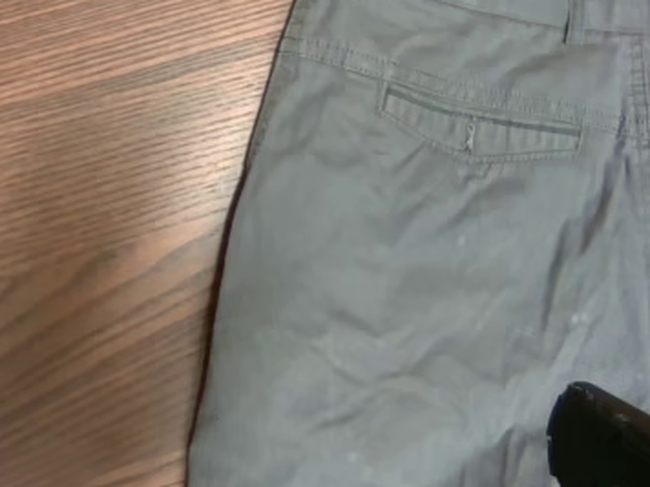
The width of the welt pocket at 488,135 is 3.3 cm.
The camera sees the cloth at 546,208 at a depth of 37.2 cm.
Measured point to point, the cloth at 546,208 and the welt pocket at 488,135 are 6.0 cm apart.
